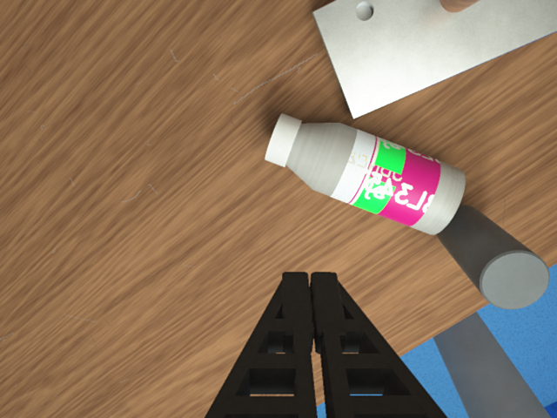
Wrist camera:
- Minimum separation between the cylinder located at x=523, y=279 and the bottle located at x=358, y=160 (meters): 0.011m
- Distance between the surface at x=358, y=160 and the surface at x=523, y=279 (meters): 0.101m
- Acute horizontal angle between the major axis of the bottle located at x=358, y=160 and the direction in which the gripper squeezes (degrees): 19 degrees
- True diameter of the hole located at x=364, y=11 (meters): 0.010m
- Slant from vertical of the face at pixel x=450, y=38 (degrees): 90 degrees
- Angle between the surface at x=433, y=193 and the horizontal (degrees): 14 degrees
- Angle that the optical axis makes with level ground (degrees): 72 degrees
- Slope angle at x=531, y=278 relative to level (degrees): 0 degrees
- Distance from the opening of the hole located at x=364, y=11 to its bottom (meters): 0.010m
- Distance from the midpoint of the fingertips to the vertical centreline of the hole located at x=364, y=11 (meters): 0.095m
